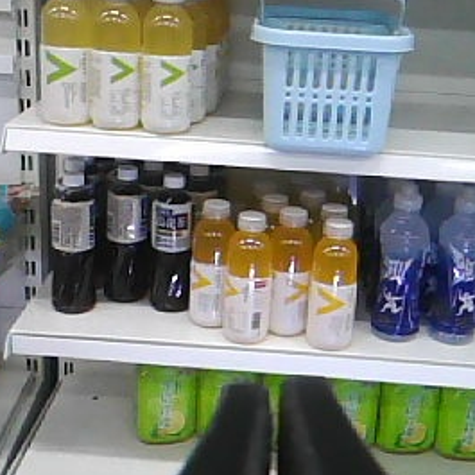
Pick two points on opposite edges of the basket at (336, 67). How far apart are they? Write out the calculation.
True size ~ 16.5 cm
Opposite edges: (262, 63), (398, 71)
Apparent size = sqrt((398 - 262)**2 + (71 - 63)**2) = 136 px
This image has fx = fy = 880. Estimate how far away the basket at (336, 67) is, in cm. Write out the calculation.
Depth = focal length * true size / apparent size = 880 * 16.5 / 136 = 106.8 cm
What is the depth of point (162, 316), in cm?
131.7
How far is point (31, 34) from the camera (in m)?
1.411
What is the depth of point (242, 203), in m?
1.342
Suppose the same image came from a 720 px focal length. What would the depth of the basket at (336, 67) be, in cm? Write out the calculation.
Depth = focal length * true size / apparent size = 720 * 16.5 / 136 = 87.4 cm
